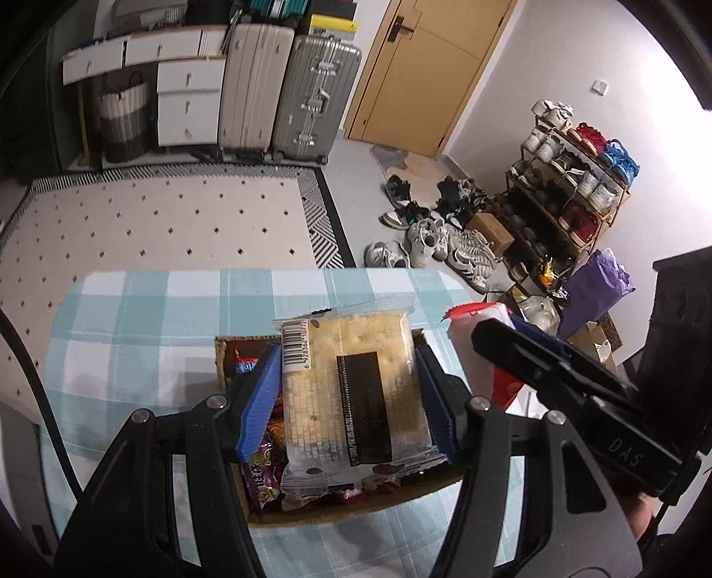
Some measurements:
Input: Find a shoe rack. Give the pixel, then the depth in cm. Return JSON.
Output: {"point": [569, 177], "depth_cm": 97}
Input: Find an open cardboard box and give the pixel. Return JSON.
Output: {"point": [356, 511]}
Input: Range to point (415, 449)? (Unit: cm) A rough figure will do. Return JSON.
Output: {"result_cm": 9}
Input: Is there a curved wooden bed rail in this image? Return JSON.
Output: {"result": false}
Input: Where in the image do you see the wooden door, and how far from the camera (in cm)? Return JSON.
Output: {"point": [426, 66], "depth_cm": 153}
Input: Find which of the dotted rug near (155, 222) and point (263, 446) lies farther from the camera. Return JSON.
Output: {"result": "dotted rug near (155, 222)"}
